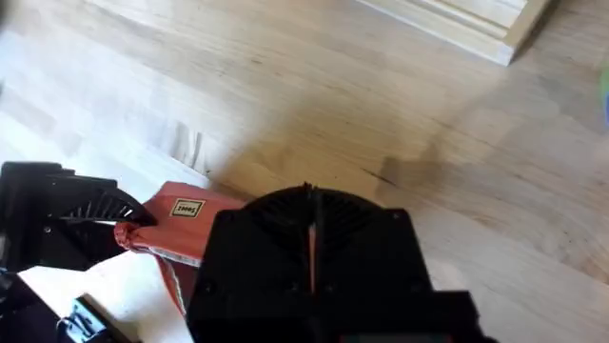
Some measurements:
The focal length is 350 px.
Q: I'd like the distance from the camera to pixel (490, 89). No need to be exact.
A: 0.28 m.
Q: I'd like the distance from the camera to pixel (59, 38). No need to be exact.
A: 0.52 m.
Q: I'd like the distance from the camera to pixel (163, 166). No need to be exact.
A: 0.45 m.
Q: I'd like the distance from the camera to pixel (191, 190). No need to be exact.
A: 0.37 m.
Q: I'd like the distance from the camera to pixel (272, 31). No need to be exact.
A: 0.36 m.
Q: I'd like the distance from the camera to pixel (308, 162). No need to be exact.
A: 0.35 m.
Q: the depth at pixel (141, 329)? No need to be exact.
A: 0.49 m.
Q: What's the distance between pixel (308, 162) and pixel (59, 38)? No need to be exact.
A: 0.45 m.
